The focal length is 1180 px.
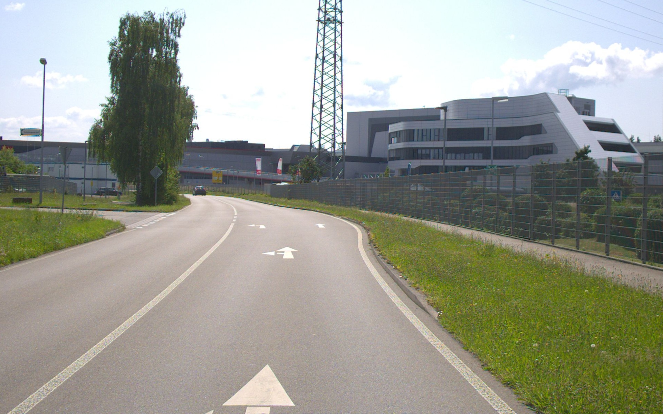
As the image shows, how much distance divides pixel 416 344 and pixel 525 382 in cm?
275

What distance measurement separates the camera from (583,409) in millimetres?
7851

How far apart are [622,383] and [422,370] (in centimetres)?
185

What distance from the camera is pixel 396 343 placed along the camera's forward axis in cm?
1190

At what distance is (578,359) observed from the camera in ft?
32.2

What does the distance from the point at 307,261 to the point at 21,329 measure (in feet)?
39.2

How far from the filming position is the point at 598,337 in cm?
1098

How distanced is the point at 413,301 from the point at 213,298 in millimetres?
2734

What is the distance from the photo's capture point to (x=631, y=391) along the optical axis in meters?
8.35

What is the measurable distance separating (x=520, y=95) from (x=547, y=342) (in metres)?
58.9

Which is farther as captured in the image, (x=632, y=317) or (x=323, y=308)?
(x=323, y=308)

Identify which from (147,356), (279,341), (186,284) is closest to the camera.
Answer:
(147,356)

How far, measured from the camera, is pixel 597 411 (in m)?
7.64

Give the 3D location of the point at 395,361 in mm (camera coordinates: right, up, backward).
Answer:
(589, -1409, -10580)

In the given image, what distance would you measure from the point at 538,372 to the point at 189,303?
7113mm

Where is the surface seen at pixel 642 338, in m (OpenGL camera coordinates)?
(2.88, -1.24, -10.85)

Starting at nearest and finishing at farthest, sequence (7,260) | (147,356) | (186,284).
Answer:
(147,356) → (186,284) → (7,260)

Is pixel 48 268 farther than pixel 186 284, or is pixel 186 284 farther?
pixel 48 268

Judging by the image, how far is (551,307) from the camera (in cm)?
1401

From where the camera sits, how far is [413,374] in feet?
32.5

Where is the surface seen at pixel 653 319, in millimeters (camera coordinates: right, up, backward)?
(3466, -1239, -12644)

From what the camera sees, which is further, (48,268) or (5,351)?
(48,268)

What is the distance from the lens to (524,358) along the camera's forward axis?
10177 millimetres
